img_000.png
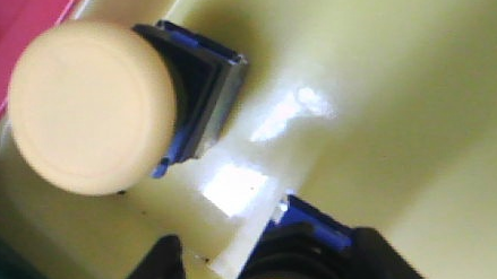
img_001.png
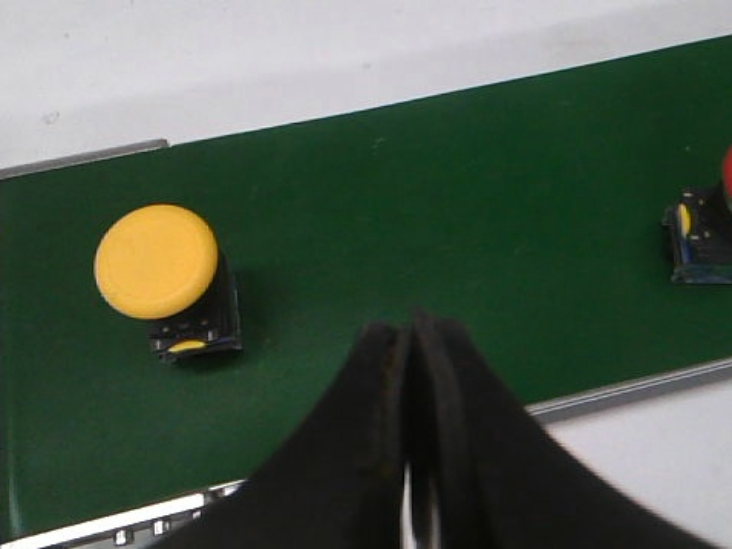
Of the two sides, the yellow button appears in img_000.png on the left.
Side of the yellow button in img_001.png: left.
